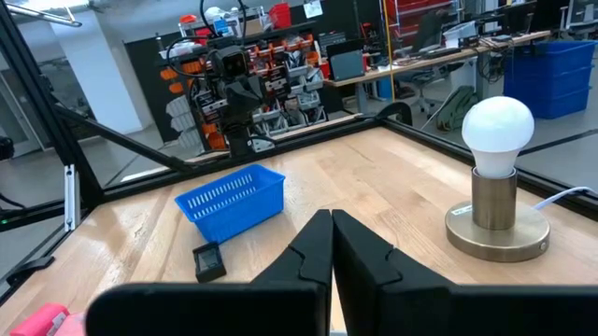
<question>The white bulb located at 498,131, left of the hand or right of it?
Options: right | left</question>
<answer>right</answer>
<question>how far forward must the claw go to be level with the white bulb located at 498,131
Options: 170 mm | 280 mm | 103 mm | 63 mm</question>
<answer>170 mm</answer>
